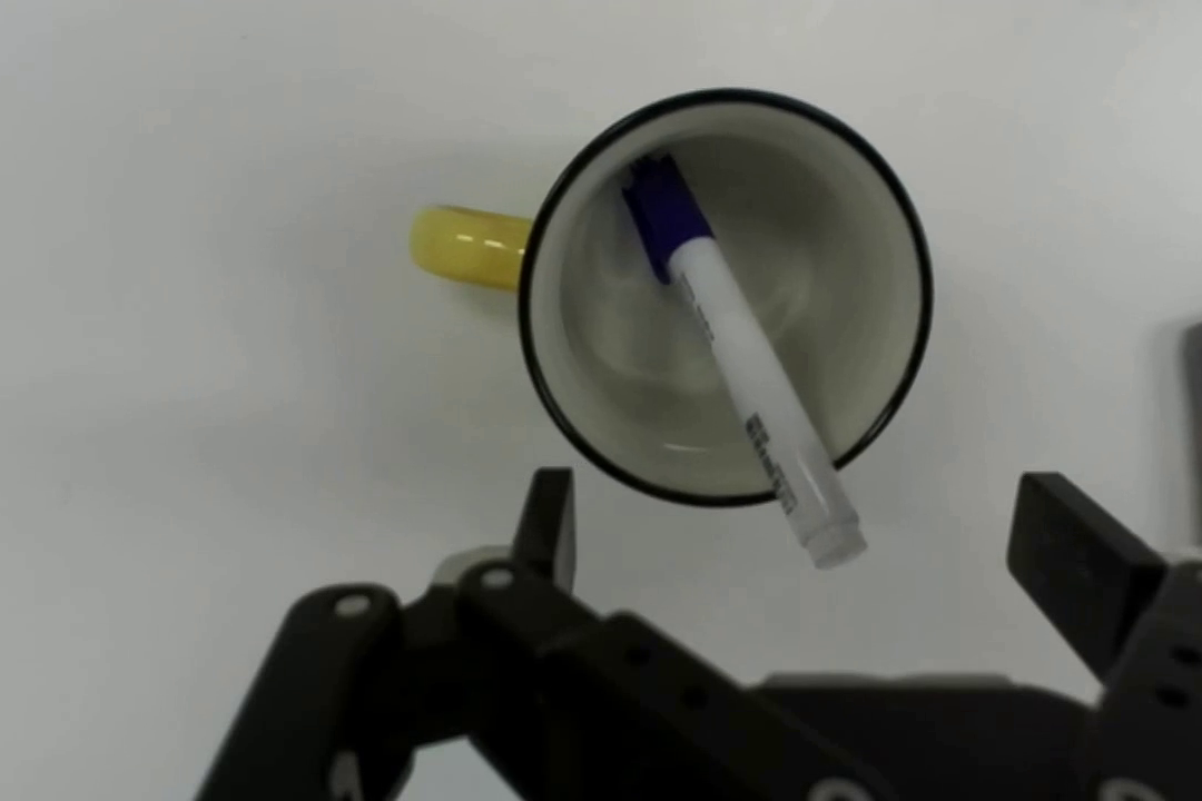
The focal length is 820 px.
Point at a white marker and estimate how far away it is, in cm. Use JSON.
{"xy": [757, 378], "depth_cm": 19.9}
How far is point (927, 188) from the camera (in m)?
0.27
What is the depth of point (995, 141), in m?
0.26
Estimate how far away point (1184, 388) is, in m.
0.29
